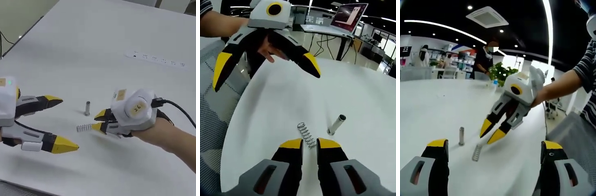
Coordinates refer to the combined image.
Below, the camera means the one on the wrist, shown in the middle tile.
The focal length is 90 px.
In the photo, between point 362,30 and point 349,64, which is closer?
point 349,64

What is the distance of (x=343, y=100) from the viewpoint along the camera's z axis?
0.23 meters

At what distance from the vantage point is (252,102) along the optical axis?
8.18 inches

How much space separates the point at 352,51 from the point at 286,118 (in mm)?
4581

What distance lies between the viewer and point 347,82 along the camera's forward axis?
0.29 m

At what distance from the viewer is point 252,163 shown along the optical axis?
0.11 meters

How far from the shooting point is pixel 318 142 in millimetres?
96

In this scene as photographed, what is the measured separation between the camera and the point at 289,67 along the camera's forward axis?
330mm

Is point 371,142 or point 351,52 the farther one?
point 351,52

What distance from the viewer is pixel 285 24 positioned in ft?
0.45

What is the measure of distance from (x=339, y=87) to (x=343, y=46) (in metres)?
0.52

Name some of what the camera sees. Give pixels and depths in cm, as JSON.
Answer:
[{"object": "spring", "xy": [305, 134], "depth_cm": 16.1}, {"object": "pin", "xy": [336, 125], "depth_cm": 13.6}]

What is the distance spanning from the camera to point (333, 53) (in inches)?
97.68

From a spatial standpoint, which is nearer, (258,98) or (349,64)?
(258,98)

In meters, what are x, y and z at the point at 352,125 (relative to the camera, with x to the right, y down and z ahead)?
(0.119, 0.063, 0.174)

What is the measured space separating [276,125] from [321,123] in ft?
0.30

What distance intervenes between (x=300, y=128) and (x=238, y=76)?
230mm

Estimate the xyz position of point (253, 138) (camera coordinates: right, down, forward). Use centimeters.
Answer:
(-8.6, 7.5, 14.8)
